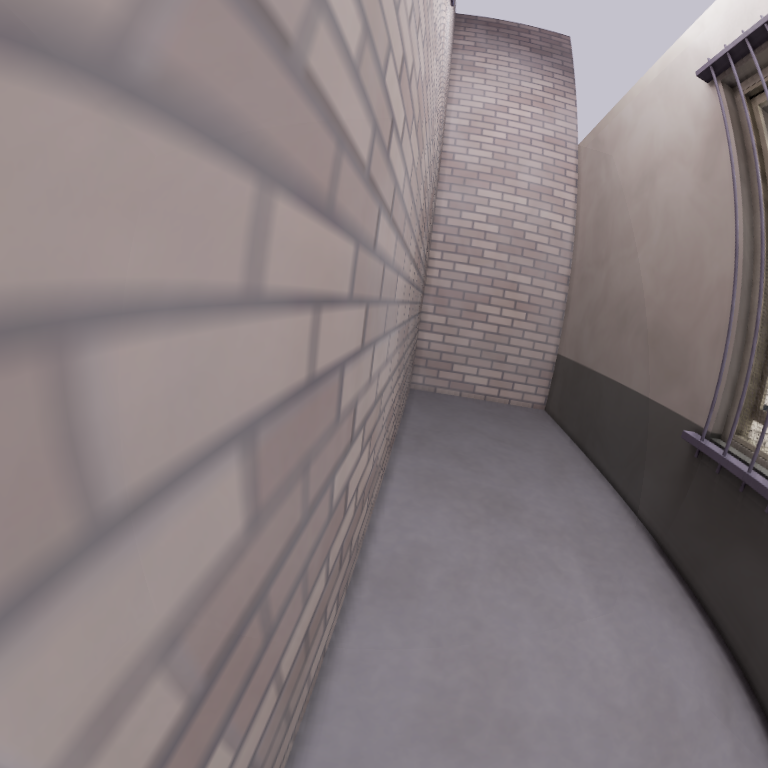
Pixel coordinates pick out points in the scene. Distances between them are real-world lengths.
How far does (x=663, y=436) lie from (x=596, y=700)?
108.5 centimetres

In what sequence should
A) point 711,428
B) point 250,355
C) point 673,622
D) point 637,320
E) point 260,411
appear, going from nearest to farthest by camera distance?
point 250,355 < point 260,411 < point 673,622 < point 711,428 < point 637,320

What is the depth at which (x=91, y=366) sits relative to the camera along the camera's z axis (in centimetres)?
7.2

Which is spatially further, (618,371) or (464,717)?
(618,371)

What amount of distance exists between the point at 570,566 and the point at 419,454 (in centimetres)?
88.2

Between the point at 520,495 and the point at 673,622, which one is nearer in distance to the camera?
the point at 673,622

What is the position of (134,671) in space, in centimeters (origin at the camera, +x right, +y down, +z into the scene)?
(-10.5, 12.1, 7.6)

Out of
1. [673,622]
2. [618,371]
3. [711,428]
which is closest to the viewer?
[673,622]

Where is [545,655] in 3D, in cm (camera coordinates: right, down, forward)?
(38.1, 64.1, 55.2)

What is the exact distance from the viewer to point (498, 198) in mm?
2285

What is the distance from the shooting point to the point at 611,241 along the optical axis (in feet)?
5.41

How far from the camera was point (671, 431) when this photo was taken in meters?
1.02

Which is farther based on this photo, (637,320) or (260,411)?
(637,320)

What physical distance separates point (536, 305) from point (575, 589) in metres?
2.18

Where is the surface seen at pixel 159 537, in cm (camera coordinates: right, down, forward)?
(-9.2, 6.3, 10.7)

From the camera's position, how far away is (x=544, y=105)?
198.1 centimetres

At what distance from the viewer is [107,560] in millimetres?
77

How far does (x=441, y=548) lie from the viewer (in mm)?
951

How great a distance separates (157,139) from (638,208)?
83.03 inches

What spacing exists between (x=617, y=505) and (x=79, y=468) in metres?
1.72

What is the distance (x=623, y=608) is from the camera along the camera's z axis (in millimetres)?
656

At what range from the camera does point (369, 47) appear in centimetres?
21.8

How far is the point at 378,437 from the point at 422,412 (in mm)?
1329
